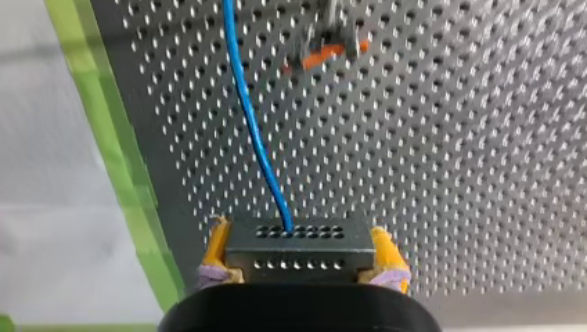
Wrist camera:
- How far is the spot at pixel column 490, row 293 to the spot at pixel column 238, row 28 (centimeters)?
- 39.1 cm
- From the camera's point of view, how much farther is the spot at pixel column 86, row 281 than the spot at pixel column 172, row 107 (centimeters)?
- 14.5 cm
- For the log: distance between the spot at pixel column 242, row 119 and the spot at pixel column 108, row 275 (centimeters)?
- 28.8 cm
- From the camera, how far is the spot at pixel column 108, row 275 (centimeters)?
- 52.1 cm
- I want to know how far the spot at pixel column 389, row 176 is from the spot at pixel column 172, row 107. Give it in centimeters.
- 21.6 cm
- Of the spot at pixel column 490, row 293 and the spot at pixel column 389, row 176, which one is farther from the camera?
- the spot at pixel column 490, row 293
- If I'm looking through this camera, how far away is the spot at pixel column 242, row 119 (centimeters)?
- 38.8 cm
